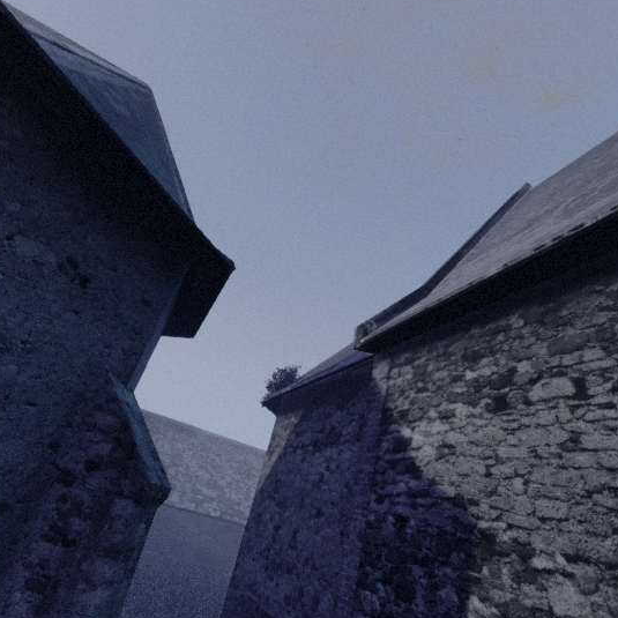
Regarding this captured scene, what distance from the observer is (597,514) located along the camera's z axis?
266 cm

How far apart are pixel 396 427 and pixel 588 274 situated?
9.36 feet

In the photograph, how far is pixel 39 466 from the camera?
3.87 m

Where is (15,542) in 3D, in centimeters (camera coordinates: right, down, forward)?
(-296, 235, 362)

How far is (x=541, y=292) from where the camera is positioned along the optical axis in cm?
391

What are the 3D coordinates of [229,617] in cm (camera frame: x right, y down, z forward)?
(-188, 725, 851)

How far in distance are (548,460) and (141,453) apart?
13.3 feet

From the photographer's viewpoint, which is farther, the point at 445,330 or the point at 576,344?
the point at 445,330

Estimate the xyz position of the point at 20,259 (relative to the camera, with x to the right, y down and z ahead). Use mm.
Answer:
(-2989, -511, 3767)

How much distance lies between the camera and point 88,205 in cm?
442

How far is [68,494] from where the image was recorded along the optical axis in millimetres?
3839

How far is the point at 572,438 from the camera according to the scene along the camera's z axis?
303 cm

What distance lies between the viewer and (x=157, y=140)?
6.90m

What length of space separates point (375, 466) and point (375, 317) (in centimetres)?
253

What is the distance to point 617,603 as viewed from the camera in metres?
2.36

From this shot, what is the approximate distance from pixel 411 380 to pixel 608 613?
3.01m

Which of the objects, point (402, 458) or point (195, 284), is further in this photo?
point (195, 284)

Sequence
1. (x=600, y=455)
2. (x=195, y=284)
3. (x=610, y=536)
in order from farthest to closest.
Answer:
(x=195, y=284)
(x=600, y=455)
(x=610, y=536)

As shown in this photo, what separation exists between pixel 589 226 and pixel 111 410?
17.0 ft

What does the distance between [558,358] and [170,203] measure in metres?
4.66

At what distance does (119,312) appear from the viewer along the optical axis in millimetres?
4753

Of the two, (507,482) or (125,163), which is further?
(125,163)

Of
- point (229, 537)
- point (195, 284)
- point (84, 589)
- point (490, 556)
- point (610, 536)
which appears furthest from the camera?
point (229, 537)
